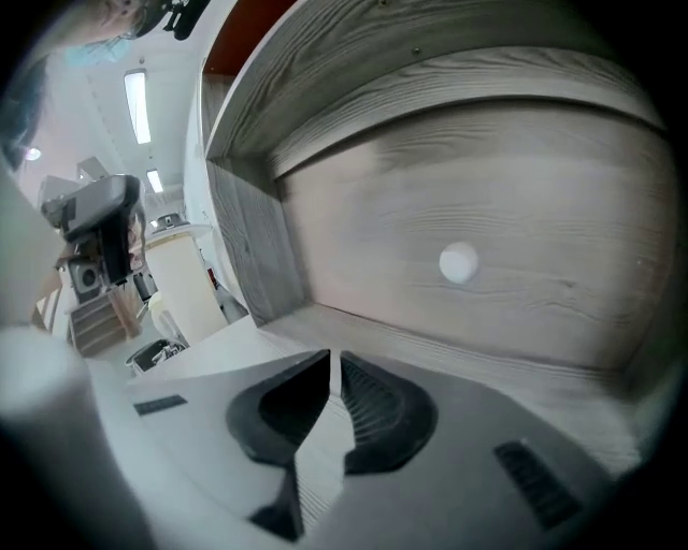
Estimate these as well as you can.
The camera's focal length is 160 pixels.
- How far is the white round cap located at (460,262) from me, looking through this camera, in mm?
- ~153 millimeters.
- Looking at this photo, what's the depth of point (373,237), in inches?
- ~8.4 inches.
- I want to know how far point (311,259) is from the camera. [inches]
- ~12.4 inches.
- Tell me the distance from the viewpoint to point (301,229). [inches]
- ~11.8 inches.
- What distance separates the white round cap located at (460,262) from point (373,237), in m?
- ~0.112 meters.
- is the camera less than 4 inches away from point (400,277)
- No.
